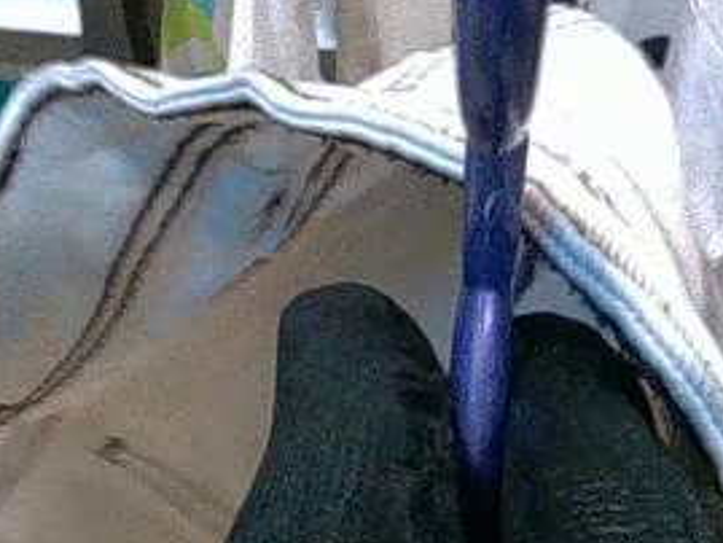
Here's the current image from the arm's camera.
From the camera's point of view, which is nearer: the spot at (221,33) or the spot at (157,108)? the spot at (157,108)
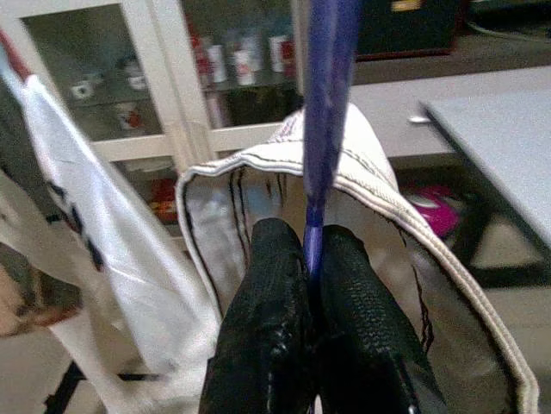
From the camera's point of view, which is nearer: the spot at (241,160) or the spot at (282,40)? the spot at (241,160)
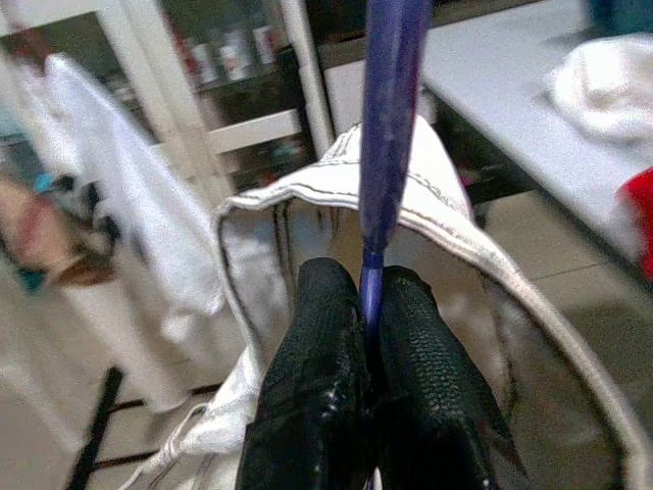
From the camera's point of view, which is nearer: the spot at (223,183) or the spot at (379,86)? the spot at (379,86)
